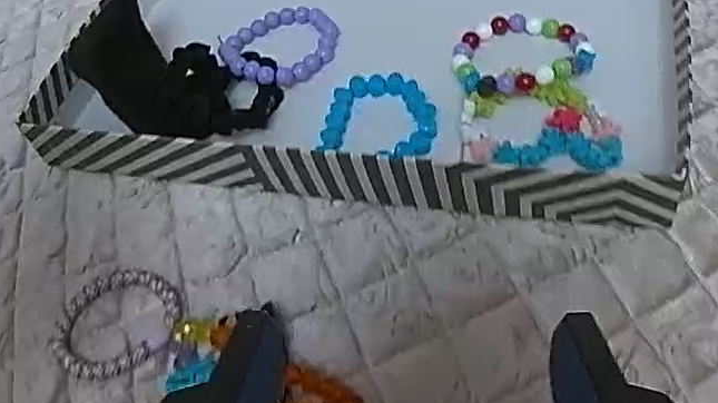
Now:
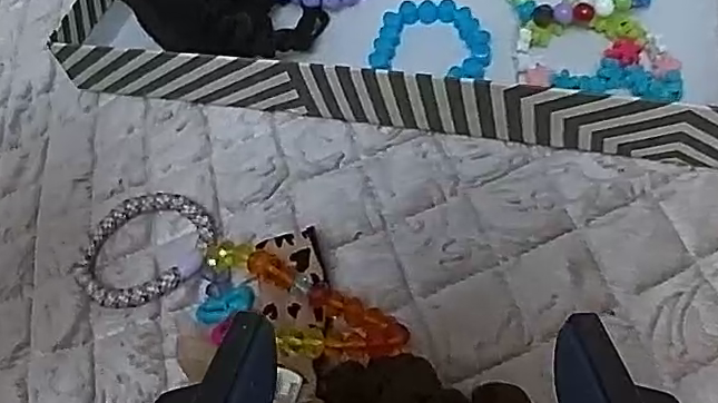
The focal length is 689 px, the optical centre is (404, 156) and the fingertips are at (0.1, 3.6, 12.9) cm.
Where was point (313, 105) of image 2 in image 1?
[268, 182]
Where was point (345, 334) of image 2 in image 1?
out of view
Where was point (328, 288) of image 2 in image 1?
[286, 359]
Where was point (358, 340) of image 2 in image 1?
out of view
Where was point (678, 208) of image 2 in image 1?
[618, 271]
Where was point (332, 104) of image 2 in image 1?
[286, 181]
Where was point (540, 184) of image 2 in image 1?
[484, 253]
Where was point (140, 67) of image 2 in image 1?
[105, 147]
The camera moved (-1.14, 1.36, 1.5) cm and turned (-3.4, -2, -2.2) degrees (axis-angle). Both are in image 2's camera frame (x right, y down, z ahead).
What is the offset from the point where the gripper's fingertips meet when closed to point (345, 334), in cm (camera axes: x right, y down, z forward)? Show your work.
Same point in image 1: out of view, so can't triangulate
Estimated depth ~ 21.0 cm
Right of the camera ~ -1.9 cm
Down from the camera ~ 5.6 cm
Offset = (right, down, depth) - fingertips = (-1.9, 5.6, 21.0) - (0.1, 3.6, 12.9) = (-2.0, 2.0, 8.1) cm
If I closed now, would that point be between the fingertips? no
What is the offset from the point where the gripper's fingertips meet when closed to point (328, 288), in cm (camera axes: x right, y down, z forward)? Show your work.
Same point in image 1: (286, 359)
Lens distortion: too large to triangulate
Estimated depth ~ 23.5 cm
Right of the camera = (x - centre x) * depth / focal length = (328 - 404) * 23.5 / 689 = -2.6 cm
Down from the camera = (y - centre y) * depth / focal length = (288 - 156) * 23.5 / 689 = 4.5 cm
Offset = (right, down, depth) - fingertips = (-2.6, 4.5, 23.5) - (0.1, 3.6, 12.9) = (-2.7, 0.9, 10.6) cm
If I closed now, would that point be between the fingertips? no
